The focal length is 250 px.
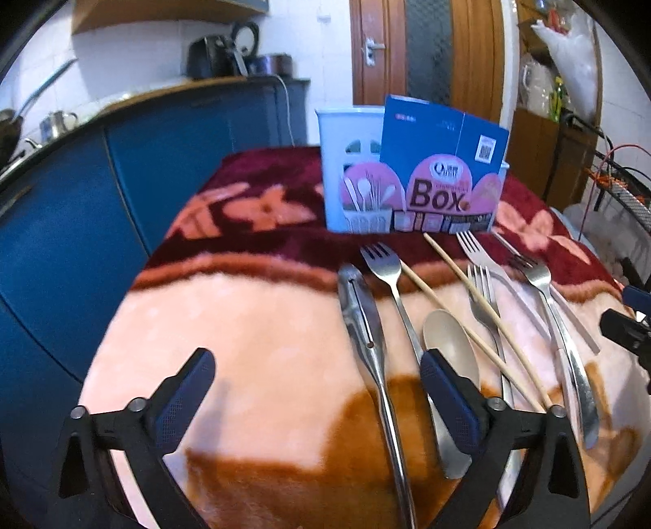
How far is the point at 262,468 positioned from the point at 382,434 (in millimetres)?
60

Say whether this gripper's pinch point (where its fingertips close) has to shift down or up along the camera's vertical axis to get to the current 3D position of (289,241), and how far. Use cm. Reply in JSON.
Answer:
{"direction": "up", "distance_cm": 6.7}

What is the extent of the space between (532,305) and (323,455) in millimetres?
184

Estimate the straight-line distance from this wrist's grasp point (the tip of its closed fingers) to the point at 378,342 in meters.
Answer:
0.033

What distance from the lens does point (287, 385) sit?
12.4cm

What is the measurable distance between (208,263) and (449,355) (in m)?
0.191

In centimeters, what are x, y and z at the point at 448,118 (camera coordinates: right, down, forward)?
(9.9, -12.3, 14.6)

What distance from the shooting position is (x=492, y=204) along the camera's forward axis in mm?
203

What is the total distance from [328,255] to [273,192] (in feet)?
0.467

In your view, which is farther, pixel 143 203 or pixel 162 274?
pixel 143 203

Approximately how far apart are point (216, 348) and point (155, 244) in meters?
0.590

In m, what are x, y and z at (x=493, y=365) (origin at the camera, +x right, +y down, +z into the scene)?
(0.105, 0.053, 0.120)

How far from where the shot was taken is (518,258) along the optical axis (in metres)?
0.183

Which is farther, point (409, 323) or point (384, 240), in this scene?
point (384, 240)

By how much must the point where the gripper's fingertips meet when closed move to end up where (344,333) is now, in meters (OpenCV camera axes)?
(0.015, -0.002, 0.016)

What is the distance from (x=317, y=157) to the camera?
0.391 m

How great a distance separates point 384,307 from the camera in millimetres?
159

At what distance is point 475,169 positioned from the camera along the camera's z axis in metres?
0.173

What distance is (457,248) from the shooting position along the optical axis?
0.199 m

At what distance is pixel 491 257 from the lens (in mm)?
191

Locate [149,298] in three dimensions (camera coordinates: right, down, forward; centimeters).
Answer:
(-14.0, 1.6, 17.3)

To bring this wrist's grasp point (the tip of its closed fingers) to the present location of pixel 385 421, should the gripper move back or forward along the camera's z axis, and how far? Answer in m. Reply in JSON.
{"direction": "back", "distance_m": 0.029}

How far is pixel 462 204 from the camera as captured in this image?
19.5 centimetres

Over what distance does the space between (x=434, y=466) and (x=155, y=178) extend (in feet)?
2.382

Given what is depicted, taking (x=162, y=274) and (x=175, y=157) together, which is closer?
(x=162, y=274)

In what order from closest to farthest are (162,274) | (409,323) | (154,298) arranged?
1. (409,323)
2. (154,298)
3. (162,274)

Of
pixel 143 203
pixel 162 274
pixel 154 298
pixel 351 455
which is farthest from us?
pixel 143 203
